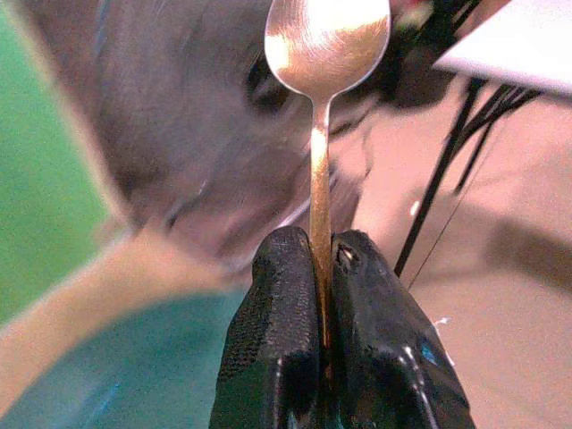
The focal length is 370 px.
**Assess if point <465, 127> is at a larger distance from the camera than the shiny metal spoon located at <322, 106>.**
Yep

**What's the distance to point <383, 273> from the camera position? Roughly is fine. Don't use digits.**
Seven centimetres

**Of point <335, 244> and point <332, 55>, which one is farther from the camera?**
Point <332, 55>

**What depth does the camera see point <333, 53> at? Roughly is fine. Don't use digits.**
Twelve centimetres

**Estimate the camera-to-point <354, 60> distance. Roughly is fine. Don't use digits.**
Twelve centimetres

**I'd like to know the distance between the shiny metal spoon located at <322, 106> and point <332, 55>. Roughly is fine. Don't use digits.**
Two centimetres

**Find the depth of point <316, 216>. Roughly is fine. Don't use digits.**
Ten centimetres

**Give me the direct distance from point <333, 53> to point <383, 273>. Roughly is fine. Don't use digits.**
Eight centimetres

